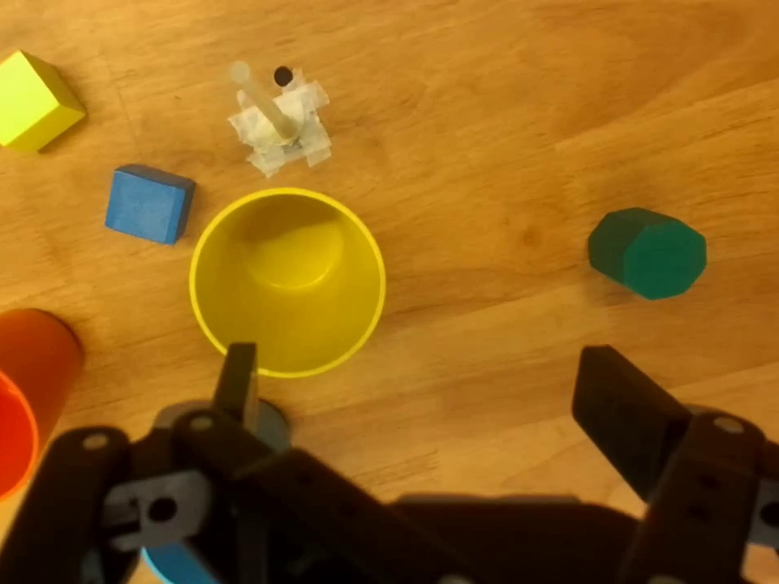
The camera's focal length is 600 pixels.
Q1. How broad is the small blue block at <150, 195>? A rough figure will do.
A1. I'd estimate 4 centimetres.

Q2. I want to know how far the thin stick at <284, 124> is from the camera. A rough figure will do.
A2. Estimated at 28 centimetres.

Q3. Would you say the yellow cup or the yellow block at <27, 108> is farther from the camera?
A3. The yellow cup.

Q4. camera to the small blue block at <150, 195> distance pls
A rough figure will do.
A4. The camera is 28 centimetres from the small blue block at <150, 195>.

